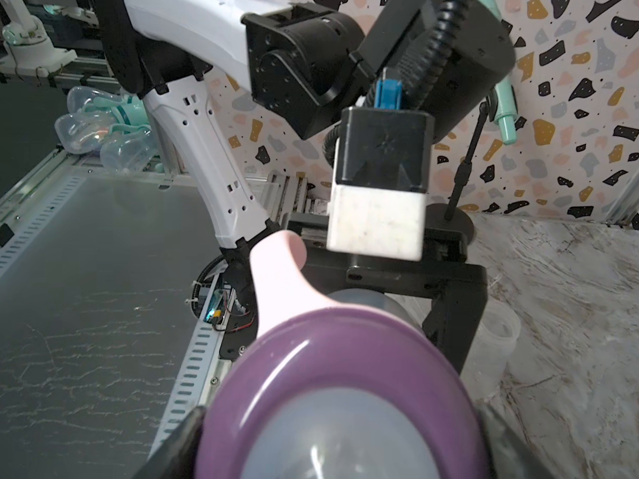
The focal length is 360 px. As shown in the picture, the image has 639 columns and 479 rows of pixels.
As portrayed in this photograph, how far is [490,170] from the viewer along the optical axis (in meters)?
0.754

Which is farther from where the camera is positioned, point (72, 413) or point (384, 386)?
point (72, 413)

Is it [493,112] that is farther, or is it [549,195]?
[549,195]

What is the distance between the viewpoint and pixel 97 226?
68.9cm

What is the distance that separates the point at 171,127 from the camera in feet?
1.355

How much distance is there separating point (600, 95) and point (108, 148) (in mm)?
972

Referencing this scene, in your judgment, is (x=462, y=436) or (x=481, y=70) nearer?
(x=462, y=436)

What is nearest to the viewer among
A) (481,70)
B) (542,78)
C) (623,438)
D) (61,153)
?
(481,70)

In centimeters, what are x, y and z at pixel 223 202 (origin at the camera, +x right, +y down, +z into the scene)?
(-11.5, -4.3, 44.0)

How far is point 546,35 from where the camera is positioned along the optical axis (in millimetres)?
571

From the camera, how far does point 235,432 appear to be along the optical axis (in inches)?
2.85

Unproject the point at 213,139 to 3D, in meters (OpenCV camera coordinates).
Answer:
(-0.123, -0.111, 0.423)

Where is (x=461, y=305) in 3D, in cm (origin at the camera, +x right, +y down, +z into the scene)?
(6.9, 3.0, 17.0)

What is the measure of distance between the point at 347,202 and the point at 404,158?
0.072 feet

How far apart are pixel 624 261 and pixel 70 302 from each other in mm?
1000

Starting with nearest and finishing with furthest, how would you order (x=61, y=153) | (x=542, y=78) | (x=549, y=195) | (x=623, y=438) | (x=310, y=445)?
(x=310, y=445)
(x=623, y=438)
(x=542, y=78)
(x=549, y=195)
(x=61, y=153)

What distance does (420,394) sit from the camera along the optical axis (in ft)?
0.234

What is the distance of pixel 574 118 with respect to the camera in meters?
0.656

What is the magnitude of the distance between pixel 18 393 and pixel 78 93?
2.088 feet

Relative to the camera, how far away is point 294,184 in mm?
794

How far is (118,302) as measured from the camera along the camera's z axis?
0.584 metres

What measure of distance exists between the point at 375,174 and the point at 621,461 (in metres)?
0.577

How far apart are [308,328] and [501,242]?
2.368 ft
